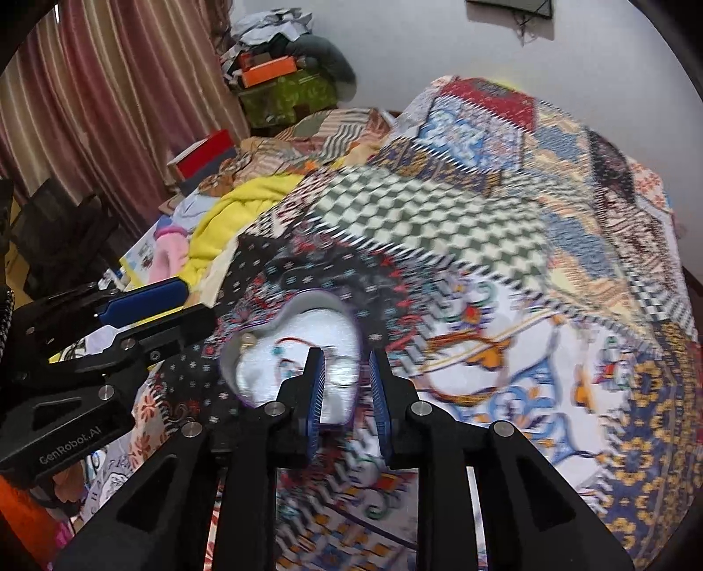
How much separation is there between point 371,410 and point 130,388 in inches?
5.98

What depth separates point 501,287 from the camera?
187mm

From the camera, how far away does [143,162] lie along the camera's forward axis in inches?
44.21

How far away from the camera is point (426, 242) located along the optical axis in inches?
9.22

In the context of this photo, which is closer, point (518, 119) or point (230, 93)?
point (518, 119)

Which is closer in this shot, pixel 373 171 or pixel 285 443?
pixel 285 443

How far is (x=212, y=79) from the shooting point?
1.150 meters

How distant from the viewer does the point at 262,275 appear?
0.822ft

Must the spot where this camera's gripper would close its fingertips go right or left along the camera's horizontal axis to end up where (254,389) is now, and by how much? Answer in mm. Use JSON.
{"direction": "left", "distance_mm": 61}

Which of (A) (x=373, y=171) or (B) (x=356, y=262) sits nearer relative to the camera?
(B) (x=356, y=262)

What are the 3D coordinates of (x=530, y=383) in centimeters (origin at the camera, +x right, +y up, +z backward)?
(13.8, -6.8, -15.6)

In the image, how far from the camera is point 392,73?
1.145 m

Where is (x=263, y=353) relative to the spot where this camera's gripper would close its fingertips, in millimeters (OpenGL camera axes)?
(-59, -10, -60)

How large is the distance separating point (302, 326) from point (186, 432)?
14.0 cm

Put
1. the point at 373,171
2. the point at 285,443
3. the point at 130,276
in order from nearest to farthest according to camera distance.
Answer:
the point at 285,443 < the point at 373,171 < the point at 130,276

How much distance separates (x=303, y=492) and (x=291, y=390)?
0.112m

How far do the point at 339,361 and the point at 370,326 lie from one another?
0.160ft

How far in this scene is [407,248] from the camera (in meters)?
0.241

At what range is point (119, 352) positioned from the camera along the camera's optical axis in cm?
8.1

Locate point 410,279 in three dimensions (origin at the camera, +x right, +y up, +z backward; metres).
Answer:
(0.058, 0.010, -0.229)

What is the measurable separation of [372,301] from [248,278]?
5.61 inches

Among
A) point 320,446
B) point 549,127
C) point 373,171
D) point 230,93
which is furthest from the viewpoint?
point 230,93

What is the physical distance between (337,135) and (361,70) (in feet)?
2.754

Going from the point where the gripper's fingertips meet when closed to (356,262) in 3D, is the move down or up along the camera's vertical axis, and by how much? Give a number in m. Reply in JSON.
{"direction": "up", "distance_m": 0.063}

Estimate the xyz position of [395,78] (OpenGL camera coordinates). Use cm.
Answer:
(30.0, 119.2, -116.7)

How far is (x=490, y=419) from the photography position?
15.7cm

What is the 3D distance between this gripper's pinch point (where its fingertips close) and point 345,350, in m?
0.052
